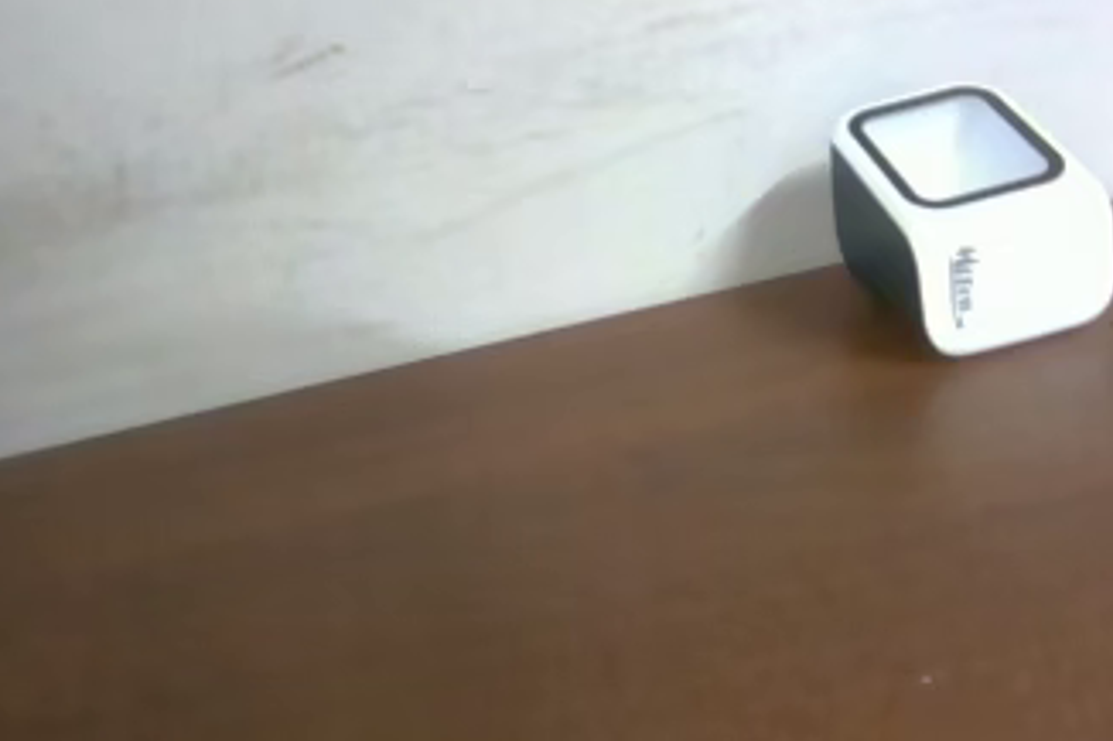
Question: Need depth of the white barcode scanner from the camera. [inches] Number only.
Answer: 19.2

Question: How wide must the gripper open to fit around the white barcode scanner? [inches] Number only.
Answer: 4.6

